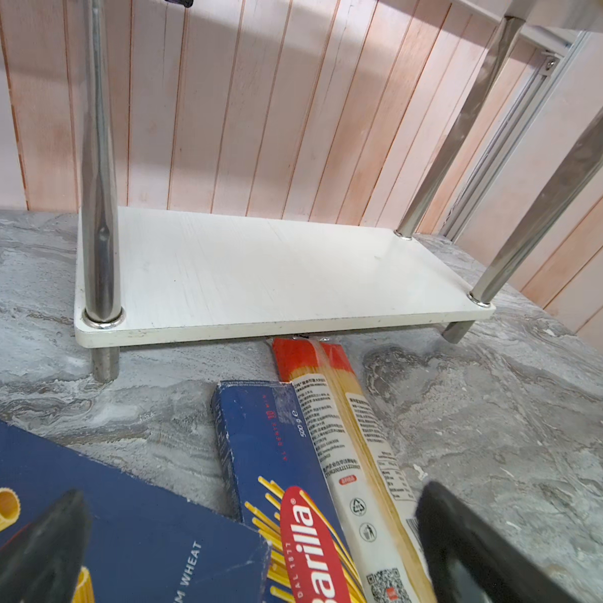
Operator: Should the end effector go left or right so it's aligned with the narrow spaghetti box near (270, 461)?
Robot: Should be right.
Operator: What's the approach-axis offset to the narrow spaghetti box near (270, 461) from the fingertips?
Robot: Still 10.7 centimeters.
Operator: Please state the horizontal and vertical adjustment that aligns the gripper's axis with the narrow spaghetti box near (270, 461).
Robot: Move the gripper 1.5 centimeters right and 10.6 centimeters down.
